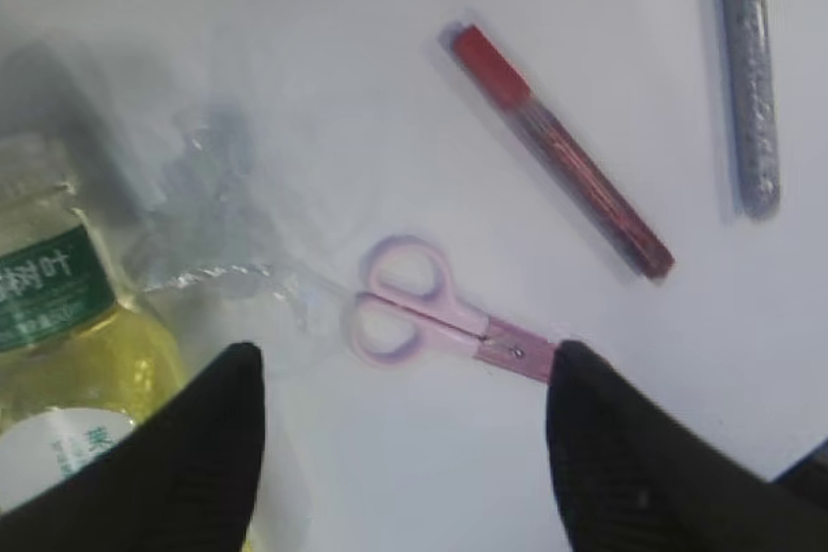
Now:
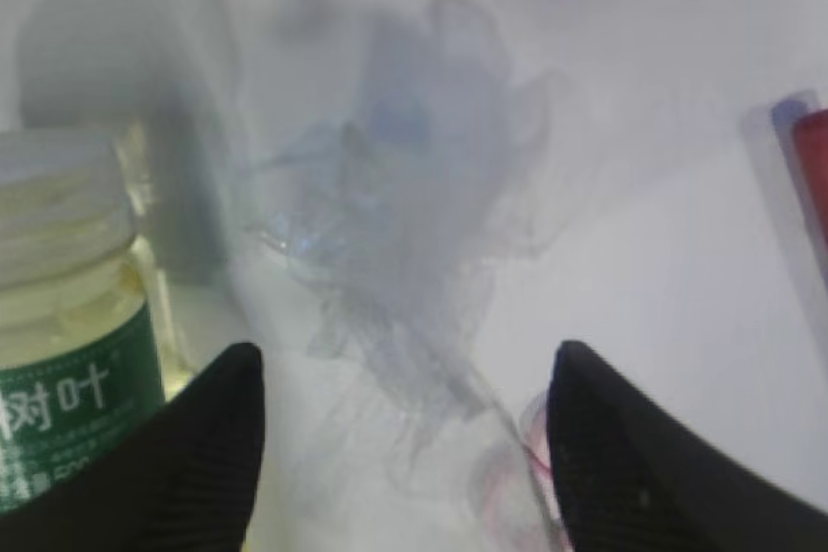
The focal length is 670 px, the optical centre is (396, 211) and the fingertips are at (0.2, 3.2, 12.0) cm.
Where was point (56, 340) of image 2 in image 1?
[31, 238]
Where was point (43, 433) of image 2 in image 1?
[39, 290]
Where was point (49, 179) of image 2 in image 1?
[11, 150]
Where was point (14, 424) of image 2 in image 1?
[20, 286]
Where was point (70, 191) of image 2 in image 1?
[23, 154]
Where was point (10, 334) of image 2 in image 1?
[3, 235]
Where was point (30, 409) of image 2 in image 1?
[28, 276]
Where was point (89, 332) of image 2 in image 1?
[51, 232]
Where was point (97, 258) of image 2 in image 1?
[47, 191]
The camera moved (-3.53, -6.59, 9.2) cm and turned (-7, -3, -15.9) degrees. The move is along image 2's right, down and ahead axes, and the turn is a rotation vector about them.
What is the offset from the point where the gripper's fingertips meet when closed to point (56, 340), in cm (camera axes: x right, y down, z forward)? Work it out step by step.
In image 1: (31, 238)
Lens distortion: small
Corrected for the turn = (31, 238) rotated by (7, 3, 15.9) degrees = (89, 62)
Shift in y = 62 - 340 = -278 px
Pixels from centre = 62 - 211 = -149 px
Depth = (focal length * move down - pixels from centre * move ahead) / shift = (670 * (-6.59) - (-149) * 9.2) / (-278) = (-4415.3 - (-1370.8)) / (-278) = -3044.5 / (-278) = 11.0 cm
Right of the camera = (x - centre x) * depth / focal length = (56 - 396) * 11.0 / 670 = -5.6 cm
Down from the camera = (y - centre y) * depth / focal length = (340 - 211) * 11.0 / 670 = 2.1 cm
Offset = (right, down, depth) - fingertips = (-5.6, 2.1, 11.0) - (0.2, 3.2, 12.0) = (-5.8, -1.1, -1.0) cm
If I closed now, would that point be between the fingertips? no
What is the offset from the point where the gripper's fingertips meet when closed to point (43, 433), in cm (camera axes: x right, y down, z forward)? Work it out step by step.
In image 1: (39, 290)
Lens distortion: small
Corrected for the turn = (39, 290) rotated by (7, 3, 15.9) degrees = (85, 114)
Shift in y = 114 - 433 = -319 px
Pixels from centre = 114 - 211 = -97 px
Depth = (focal length * move down - pixels from centre * move ahead) / shift = (670 * (-6.59) - (-97) * 9.2) / (-319) = (-4415.3 - (-892.4)) / (-319) = -3522.9 / (-319) = 11.0 cm
Right of the camera = (x - centre x) * depth / focal length = (43 - 396) * 11.0 / 670 = -5.8 cm
Down from the camera = (y - centre y) * depth / focal length = (433 - 211) * 11.0 / 670 = 3.6 cm
Offset = (right, down, depth) - fingertips = (-5.8, 3.6, 11.0) - (0.2, 3.2, 12.0) = (-6.0, 0.4, -1.0) cm
If I closed now, would that point be between the fingertips? no
